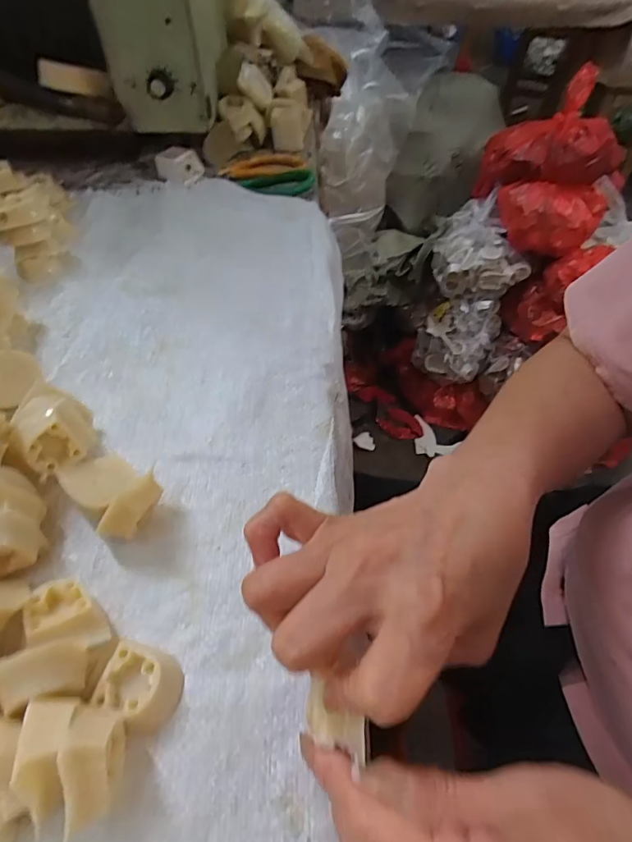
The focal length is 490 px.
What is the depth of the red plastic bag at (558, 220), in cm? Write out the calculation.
Opposite edges: (497, 210), (606, 210)
Physical span ~ 24.2 cm
Span in the image = 606 - 497 = 109 px
Depth = focal length * physical span / span in the image = 490 * 24.2 / 109 = 108.8 cm
